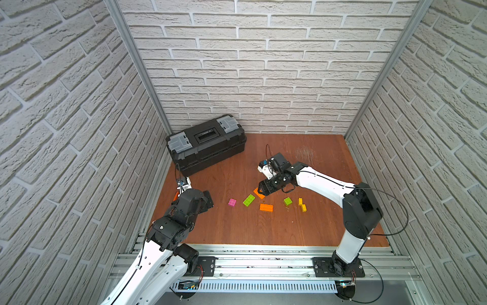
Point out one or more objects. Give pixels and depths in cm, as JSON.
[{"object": "green square lego brick", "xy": [288, 201], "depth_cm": 92.7}, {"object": "black plastic toolbox", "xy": [193, 153], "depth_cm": 92.6}]
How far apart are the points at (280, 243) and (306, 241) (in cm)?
11.3
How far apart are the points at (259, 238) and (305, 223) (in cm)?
23.0
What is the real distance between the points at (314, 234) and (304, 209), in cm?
11.6
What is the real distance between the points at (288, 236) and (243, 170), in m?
0.419
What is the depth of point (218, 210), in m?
0.911
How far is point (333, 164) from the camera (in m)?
1.095
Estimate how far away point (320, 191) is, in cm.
56.8
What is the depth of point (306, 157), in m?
1.129
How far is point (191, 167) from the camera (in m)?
0.951
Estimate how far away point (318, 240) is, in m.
0.833
